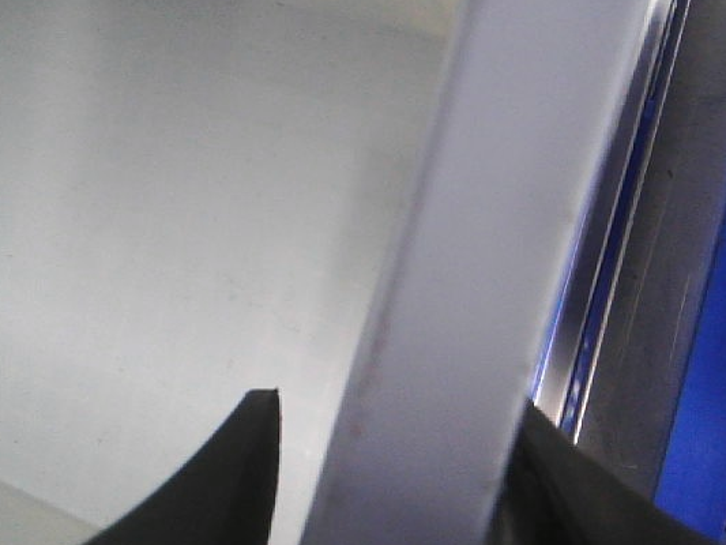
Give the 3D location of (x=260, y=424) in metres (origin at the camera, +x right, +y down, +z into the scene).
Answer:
(-0.016, 0.024, 0.107)

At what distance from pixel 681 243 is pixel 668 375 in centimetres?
5.2

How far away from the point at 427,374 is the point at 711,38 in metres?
0.258

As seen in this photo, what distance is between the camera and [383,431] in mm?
86

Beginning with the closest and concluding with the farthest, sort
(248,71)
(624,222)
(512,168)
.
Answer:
(512,168), (624,222), (248,71)

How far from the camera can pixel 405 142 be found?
27.9cm

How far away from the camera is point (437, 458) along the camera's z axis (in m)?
0.084

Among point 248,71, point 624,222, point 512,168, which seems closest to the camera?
point 512,168

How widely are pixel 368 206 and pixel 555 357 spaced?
0.098m

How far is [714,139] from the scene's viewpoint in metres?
0.264

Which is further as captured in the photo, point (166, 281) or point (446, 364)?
point (166, 281)

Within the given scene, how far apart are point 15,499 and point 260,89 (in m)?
0.219

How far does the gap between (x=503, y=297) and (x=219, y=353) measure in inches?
9.25

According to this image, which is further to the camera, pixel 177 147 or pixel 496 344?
pixel 177 147

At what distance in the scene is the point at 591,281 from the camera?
268mm

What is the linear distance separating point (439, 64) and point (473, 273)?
22.0cm

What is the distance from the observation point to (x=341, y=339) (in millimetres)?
284

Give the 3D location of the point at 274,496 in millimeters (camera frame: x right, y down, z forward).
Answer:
(-16, 41, 124)

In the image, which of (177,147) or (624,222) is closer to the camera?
(624,222)

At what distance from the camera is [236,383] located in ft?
0.945

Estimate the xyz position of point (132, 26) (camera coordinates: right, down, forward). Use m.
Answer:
(-0.108, -0.115, 0.318)

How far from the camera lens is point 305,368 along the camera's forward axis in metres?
0.286

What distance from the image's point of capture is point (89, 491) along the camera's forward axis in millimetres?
313
